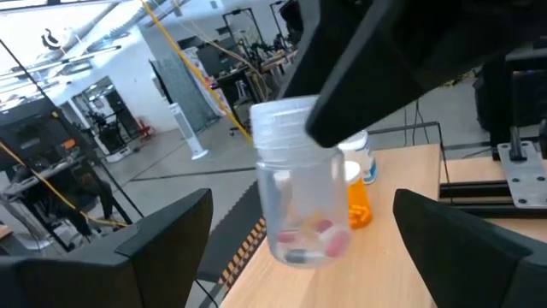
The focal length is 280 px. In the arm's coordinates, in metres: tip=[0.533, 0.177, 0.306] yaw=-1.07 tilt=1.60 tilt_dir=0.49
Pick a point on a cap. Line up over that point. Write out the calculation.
Cap: pixel (280, 126)
Where the gripper would land: (301, 205)
Offset right in the image: about 0.004 m
Offset up in the image: about -0.005 m, after correcting for the viewing angle (in raw pixels, the point is above the landing spot)
Image right, in the arm's axes = (cos(yaw), sin(yaw)) = (cos(-1.07), sin(-1.07)) = (0.480, -0.877)
Image up, in the arm's axes = (-sin(yaw), cos(yaw)) = (0.877, 0.480)
Move = offset right * image right + offset up * image up = 0.004 * (0.480, -0.877) + (-0.005) * (0.877, 0.480) = (-0.002, -0.006) m
Goal = tip + move = (0.533, 0.177) + (-0.002, -0.006) = (0.531, 0.171) m
Length of the move = sqrt((-0.002)^2 + (-0.006)^2) = 0.006 m
Lined up already (within 0.02 m)? 0.006 < 0.02, so yes
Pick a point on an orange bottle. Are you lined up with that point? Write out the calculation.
Orange bottle: pixel (359, 205)
Where the gripper would land: (301, 205)
Offset right in the image: about 0.040 m
Offset up in the image: about 0.174 m
Image right, in the arm's axes = (cos(yaw), sin(yaw)) = (cos(-1.07), sin(-1.07)) = (0.480, -0.877)
Image up, in the arm's axes = (-sin(yaw), cos(yaw)) = (0.877, 0.480)
Move = offset right * image right + offset up * image up = 0.040 * (0.480, -0.877) + 0.174 * (0.877, 0.480) = (0.172, 0.048) m
Goal = tip + move = (0.533, 0.177) + (0.172, 0.048) = (0.705, 0.225) m
Length of the move = sqrt(0.172^2 + 0.048^2) = 0.179 m
Lined up (within 0.02 m)? 0.179 >= 0.02, so no
